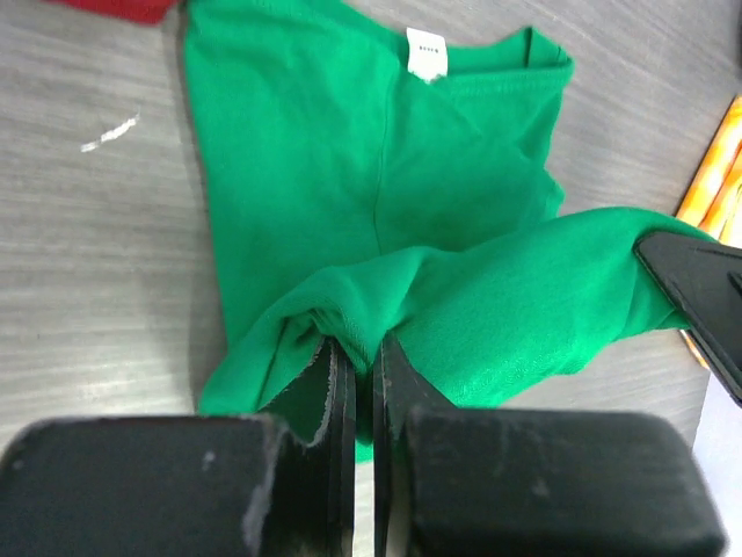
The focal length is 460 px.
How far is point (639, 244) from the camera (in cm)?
20.0
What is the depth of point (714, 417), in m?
0.596
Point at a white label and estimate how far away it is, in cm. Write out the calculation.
Location: (426, 55)
Endpoints: (426, 31), (429, 81)
Size in the image = √((429 - 426)² + (81 - 31)²) = 50 px
Physical size ≈ 2.4 cm
Distance = focal length · physical size / size in the image = 460 · 2.4 / 50 = 22.1 cm
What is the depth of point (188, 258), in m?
0.192
